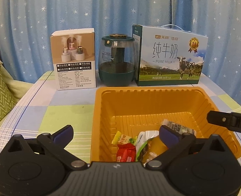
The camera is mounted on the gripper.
Need depth of the surface at (x=169, y=77) from the camera. (in centimeters)
45.3 cm.
Of the orange tray near (x=155, y=92) and the surface at (x=40, y=60), which lies nearer to the camera?
The orange tray near (x=155, y=92).
Which is further into the scene, the surface at (x=136, y=110) or the surface at (x=139, y=147)?
The surface at (x=136, y=110).
Estimate how far from the lens the surface at (x=88, y=123) is. (in centimeters)
29.7 cm.
Would the surface at (x=205, y=116) be more than 63 cm from the camera in this shot? Reply YES or NO.
NO.
Estimate the true distance between the surface at (x=205, y=116) and the orange tray near (x=155, y=92). (in centimeters)
14.5 cm.
